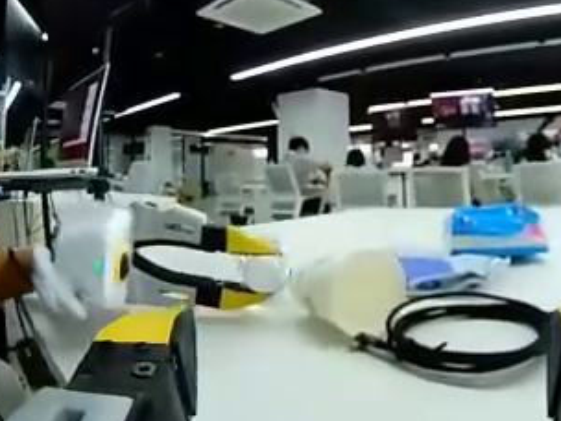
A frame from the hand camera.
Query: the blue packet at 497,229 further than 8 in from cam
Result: Yes.
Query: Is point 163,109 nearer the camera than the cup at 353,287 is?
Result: No.
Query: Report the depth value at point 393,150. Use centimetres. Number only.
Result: 396.5
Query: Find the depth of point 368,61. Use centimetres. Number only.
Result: 454.1
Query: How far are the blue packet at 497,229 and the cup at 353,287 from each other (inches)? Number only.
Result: 10.8
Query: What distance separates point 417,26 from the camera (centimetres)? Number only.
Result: 367.4
